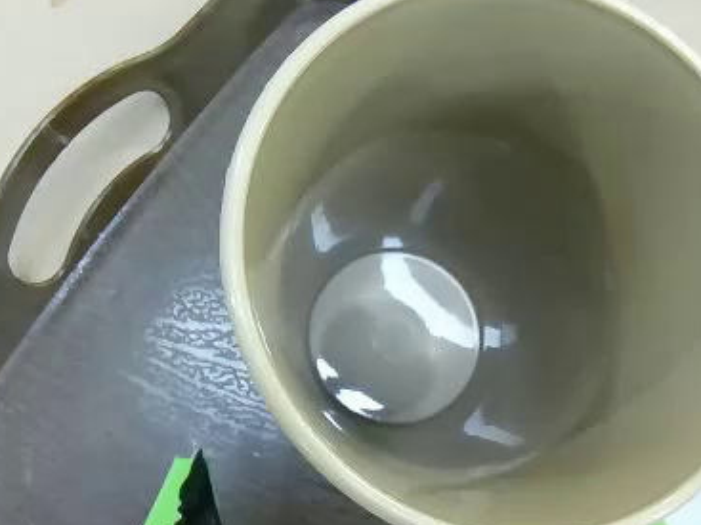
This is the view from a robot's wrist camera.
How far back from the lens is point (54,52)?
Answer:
27.4 centimeters.
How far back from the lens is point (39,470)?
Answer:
23.9 centimeters.
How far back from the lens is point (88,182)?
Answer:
26.2 centimeters.
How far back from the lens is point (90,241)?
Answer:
25.6 centimeters.
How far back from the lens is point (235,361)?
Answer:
24.3 centimeters.
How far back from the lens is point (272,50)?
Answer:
27.0 centimeters.
